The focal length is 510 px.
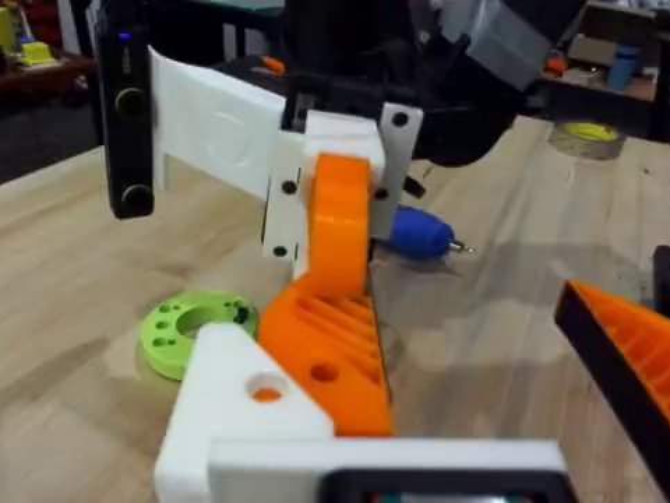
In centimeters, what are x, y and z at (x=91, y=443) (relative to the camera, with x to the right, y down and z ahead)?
(-15.4, 12.1, 31.8)

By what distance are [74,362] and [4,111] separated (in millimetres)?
3684

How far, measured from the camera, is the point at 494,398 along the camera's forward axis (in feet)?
1.210

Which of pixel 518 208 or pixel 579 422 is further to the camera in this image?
pixel 518 208

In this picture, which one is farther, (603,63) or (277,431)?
(603,63)

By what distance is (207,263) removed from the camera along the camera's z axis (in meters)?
0.490

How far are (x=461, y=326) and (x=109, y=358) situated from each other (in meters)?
0.282

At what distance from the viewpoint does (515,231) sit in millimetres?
573

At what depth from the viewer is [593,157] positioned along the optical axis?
2.518 ft

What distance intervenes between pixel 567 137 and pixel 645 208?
7.67 inches

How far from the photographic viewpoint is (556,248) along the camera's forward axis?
54.9cm

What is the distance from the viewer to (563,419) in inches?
14.04

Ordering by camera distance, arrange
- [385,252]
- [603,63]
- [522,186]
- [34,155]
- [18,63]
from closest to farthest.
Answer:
[385,252], [522,186], [18,63], [603,63], [34,155]

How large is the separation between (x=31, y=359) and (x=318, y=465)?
0.354m

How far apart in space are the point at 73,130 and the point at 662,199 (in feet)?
10.594

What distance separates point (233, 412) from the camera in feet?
0.399

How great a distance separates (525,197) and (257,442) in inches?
23.93

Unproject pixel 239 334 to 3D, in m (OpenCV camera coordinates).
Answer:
(-0.029, 0.026, 0.156)

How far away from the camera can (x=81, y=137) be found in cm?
301.1

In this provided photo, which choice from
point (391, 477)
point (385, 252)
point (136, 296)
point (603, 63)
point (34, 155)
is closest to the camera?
point (391, 477)

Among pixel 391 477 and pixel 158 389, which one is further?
pixel 158 389

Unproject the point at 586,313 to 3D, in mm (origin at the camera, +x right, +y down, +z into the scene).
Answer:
(90, 22, 183)

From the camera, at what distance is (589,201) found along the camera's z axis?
64.7 centimetres
